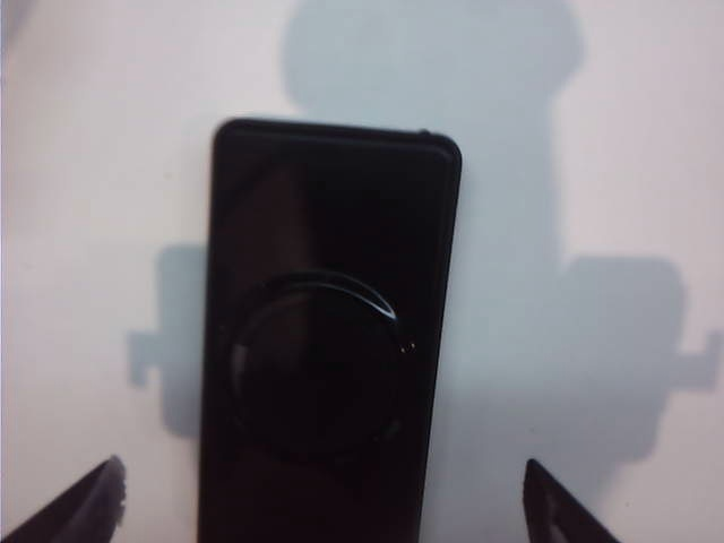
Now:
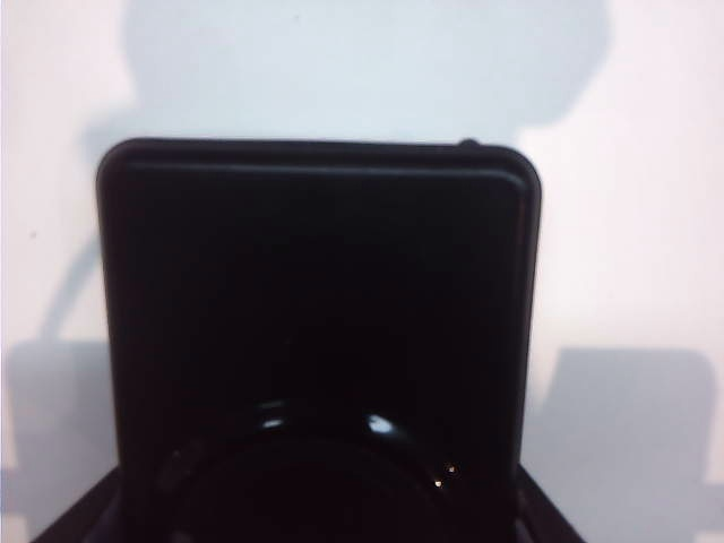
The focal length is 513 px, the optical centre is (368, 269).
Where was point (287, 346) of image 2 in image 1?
[315, 238]
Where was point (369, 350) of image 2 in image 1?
[361, 243]
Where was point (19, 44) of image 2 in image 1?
[171, 59]
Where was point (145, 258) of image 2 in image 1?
[240, 184]
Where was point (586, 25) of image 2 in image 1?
[500, 65]
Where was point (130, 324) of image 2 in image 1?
[228, 221]
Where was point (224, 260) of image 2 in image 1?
[283, 187]
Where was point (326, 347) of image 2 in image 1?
[337, 240]
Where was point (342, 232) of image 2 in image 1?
[350, 174]
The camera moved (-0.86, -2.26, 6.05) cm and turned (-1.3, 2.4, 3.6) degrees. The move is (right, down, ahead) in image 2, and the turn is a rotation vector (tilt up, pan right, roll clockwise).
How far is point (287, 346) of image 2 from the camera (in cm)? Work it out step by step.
In image 1: (315, 238)
Lens distortion: small
With the camera's turn undone = (315, 238) rotated by (1.3, -2.4, -3.6) degrees = (291, 230)
Shift in y = 230 - 346 = -116 px
Pixels from centre = 230 - 269 = -39 px
Depth = (focal length * move down - pixels from centre * move ahead) / shift = (513 * (-2.26) - (-39) * 6.05) / (-116) = (-1159.38 - (-235.95)) / (-116) = -923.43 / (-116) = 8.0 cm
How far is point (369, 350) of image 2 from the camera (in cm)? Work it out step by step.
In image 1: (361, 243)
Lens distortion: small
With the camera's turn undone = (361, 243) rotated by (1.3, -2.4, -3.6) degrees = (337, 232)
Shift in y = 232 - 350 = -118 px
Pixels from centre = 232 - 269 = -37 px
Depth = (focal length * move down - pixels from centre * move ahead) / shift = (513 * (-2.26) - (-37) * 6.05) / (-118) = (-1159.38 - (-223.85)) / (-118) = -935.53 / (-118) = 7.9 cm
